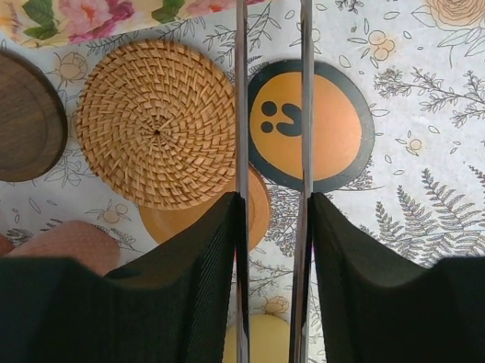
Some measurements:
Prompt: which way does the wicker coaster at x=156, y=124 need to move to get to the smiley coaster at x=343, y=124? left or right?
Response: right

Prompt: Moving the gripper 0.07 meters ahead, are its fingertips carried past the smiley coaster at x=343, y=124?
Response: no

